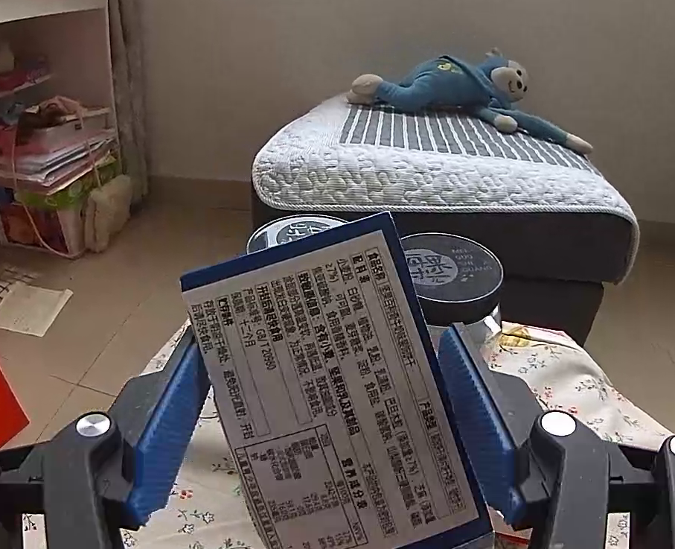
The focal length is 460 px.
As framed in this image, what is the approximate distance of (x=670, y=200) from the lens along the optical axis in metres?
1.130

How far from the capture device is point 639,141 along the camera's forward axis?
105.9 cm

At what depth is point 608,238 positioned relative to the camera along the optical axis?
56.1 centimetres

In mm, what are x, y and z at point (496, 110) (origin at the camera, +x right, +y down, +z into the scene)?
(304, -304, 797)

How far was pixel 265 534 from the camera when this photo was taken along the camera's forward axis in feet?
0.315

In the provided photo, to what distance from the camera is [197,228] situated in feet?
4.040

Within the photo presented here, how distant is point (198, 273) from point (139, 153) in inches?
49.94

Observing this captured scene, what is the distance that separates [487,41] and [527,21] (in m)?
0.121

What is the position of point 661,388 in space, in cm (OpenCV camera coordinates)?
(64.2, 24.7, 73.2)

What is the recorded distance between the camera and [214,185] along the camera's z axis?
4.269 ft

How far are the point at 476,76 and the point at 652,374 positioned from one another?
70.9cm

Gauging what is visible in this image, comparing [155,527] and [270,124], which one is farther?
[270,124]

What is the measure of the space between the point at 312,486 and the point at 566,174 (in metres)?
0.621

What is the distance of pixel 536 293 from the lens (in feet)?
2.084

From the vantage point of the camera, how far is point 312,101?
1.142 metres

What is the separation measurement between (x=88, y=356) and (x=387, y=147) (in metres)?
0.674

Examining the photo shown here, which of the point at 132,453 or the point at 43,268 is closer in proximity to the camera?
the point at 132,453

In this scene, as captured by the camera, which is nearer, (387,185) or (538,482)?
(538,482)

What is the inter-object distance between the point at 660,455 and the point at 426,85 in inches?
33.19

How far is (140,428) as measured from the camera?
80 mm

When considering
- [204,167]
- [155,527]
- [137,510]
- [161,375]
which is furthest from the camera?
[204,167]

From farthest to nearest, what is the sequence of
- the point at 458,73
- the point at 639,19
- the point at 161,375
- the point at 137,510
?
the point at 639,19
the point at 458,73
the point at 161,375
the point at 137,510

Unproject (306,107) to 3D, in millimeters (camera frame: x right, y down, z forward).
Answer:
(-82, -437, 1152)
